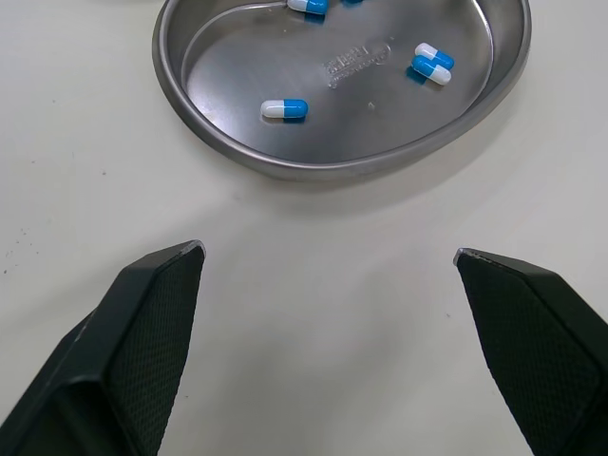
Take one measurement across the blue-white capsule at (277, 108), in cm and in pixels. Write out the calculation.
True span ~ 2.1 cm
Edges: (261, 108), (308, 108)
Apparent span = 308 - 261 = 47 px
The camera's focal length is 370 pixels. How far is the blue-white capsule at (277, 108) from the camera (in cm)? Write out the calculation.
Depth = focal length * true span / apparent span = 370 * 2.1 / 47 = 16.5 cm
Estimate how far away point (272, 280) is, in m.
0.150
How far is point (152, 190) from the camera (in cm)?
15.9
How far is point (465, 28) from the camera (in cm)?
19.0
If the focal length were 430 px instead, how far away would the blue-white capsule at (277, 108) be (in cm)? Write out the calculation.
Depth = focal length * true span / apparent span = 430 * 2.1 / 47 = 19.2 cm
